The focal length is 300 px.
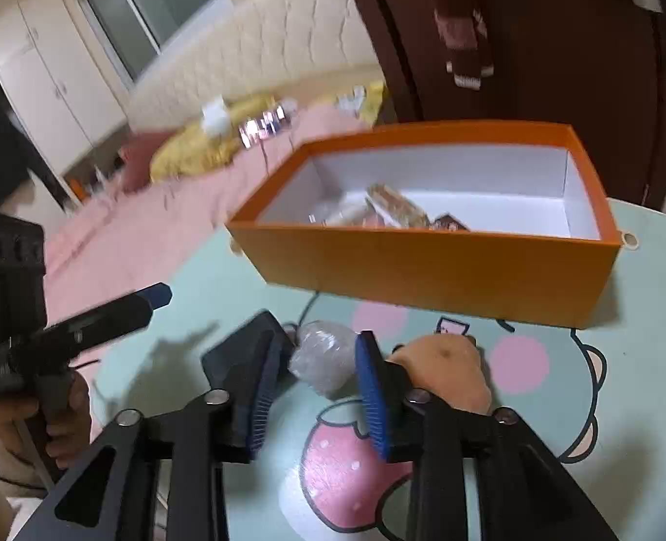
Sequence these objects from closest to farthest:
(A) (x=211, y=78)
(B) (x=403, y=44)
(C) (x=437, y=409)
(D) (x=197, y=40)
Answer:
(C) (x=437, y=409), (B) (x=403, y=44), (D) (x=197, y=40), (A) (x=211, y=78)

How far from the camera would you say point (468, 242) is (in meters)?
0.126

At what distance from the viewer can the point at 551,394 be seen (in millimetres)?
116

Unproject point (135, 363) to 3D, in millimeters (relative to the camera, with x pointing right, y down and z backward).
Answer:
(-192, 93, -238)

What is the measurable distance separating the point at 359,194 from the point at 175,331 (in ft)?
0.734

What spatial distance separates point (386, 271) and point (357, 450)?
3.95 inches

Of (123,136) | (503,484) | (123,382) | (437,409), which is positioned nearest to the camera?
(503,484)

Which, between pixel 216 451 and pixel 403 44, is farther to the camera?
pixel 403 44

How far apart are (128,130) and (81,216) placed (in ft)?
2.740

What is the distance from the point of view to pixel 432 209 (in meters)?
0.242

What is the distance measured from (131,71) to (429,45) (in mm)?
1668

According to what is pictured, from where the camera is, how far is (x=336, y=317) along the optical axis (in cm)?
20.1

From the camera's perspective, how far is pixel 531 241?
10.7cm

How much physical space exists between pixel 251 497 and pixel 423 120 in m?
0.848

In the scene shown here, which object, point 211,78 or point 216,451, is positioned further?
point 211,78

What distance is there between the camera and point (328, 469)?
0.433 ft

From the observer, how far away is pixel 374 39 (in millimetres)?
571

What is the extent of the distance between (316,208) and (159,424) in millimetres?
255

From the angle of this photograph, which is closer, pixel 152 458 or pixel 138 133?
pixel 152 458

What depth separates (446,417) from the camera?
0.069 metres

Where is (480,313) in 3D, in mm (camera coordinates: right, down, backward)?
(87, 25, -160)

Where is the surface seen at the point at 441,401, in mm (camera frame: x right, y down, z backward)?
(31, 37, -76)

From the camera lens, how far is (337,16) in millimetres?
562
